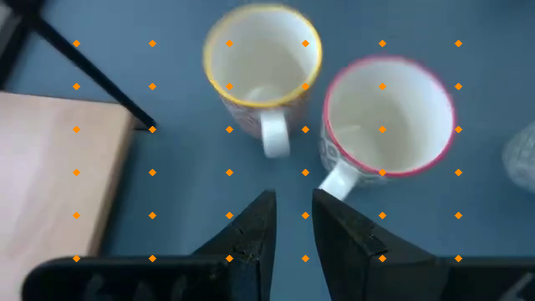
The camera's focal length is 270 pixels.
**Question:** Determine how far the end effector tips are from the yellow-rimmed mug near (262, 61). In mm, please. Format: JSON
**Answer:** {"estimate_mm": 153}

